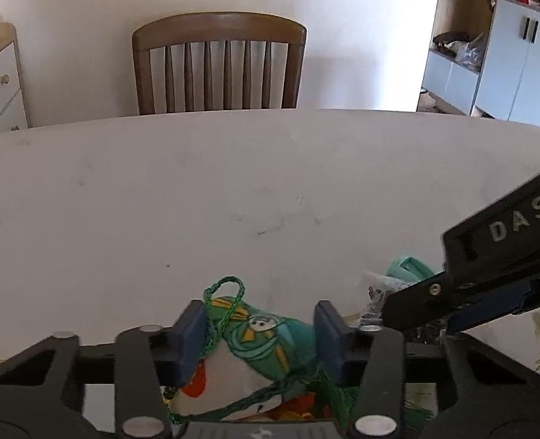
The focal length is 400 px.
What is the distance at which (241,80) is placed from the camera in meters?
1.02

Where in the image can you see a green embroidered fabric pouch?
(259, 355)

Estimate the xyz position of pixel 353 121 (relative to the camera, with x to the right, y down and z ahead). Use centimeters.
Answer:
(9.7, -11.3, 44.4)

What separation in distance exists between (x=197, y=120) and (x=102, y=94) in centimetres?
70.9

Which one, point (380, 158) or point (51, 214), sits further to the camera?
point (380, 158)

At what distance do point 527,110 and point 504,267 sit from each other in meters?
2.43

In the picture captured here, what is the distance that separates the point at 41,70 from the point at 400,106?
44.97 inches

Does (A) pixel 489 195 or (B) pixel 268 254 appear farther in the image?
(A) pixel 489 195

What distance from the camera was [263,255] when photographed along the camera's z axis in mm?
258

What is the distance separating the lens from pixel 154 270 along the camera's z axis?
0.782ft

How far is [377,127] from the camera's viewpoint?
0.44 metres

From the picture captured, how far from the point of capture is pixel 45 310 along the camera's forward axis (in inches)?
7.95

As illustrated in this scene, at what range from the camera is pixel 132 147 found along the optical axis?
0.36 m

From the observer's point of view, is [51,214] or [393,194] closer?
[51,214]

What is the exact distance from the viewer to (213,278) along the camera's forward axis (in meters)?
0.24

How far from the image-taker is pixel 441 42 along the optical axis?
2.57 m

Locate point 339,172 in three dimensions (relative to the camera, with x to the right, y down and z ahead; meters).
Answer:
(0.062, -0.042, 0.352)

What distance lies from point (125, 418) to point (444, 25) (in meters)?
3.25
